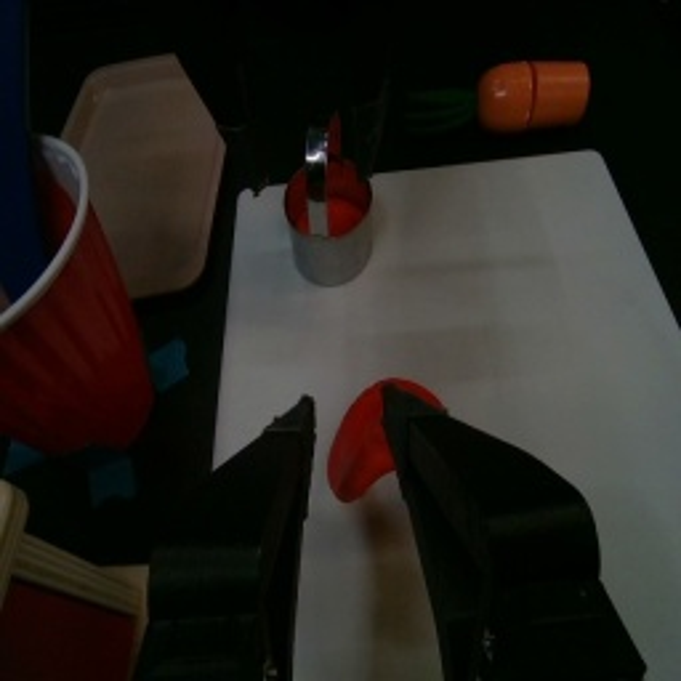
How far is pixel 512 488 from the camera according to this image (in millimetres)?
79

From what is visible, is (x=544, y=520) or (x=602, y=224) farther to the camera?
(x=602, y=224)

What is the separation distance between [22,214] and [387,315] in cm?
19.2

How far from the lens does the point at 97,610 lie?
6.67 inches

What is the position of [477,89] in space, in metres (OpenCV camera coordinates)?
(0.109, -0.156, 0.334)

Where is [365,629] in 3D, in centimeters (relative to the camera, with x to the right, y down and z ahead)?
(1.1, 9.9, 19.2)

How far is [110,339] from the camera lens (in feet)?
0.645

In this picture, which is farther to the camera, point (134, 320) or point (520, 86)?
point (520, 86)

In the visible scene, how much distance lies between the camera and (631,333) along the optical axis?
24.5 centimetres

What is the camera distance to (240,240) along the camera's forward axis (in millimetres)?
299

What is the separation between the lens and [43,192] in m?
0.195

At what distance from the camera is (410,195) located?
0.309 metres

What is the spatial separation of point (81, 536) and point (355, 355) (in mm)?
168

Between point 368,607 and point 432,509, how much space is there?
0.100 meters

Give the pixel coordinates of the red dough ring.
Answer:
[368,461]

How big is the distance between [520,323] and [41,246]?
25.8 centimetres

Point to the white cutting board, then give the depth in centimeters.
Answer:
(506,296), 26.3 centimeters

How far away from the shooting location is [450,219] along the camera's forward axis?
0.971 feet

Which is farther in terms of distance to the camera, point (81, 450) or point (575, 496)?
point (81, 450)
